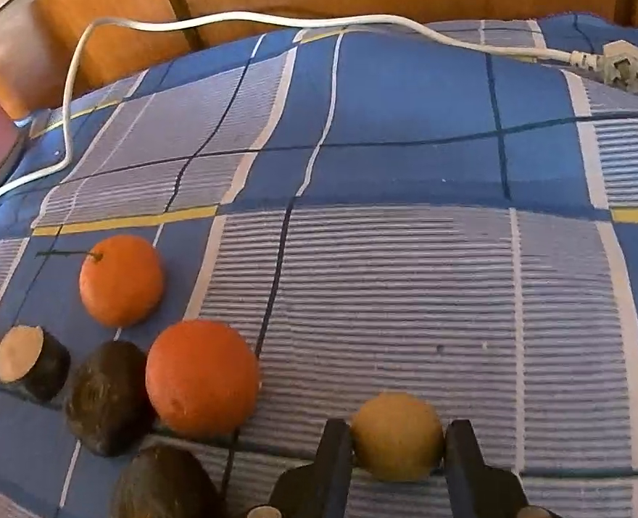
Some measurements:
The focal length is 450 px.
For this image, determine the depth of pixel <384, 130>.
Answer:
Somewhere near 0.219 meters.
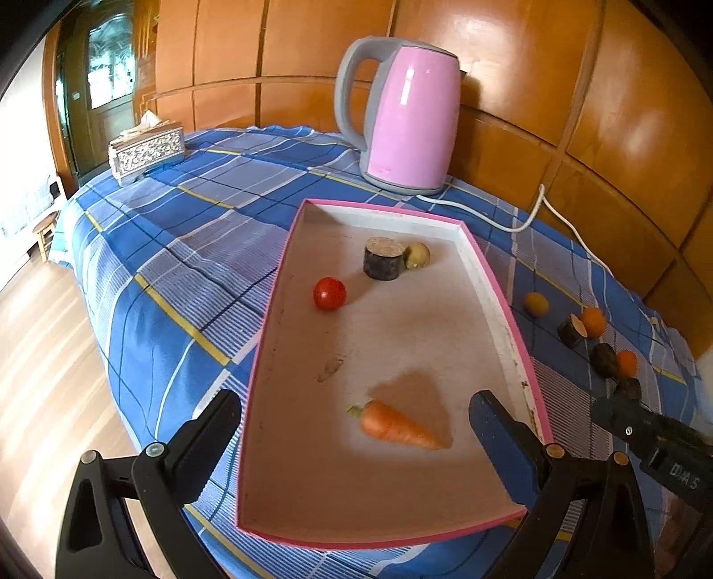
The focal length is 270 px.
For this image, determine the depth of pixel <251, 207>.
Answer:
Somewhere near 0.314 meters.
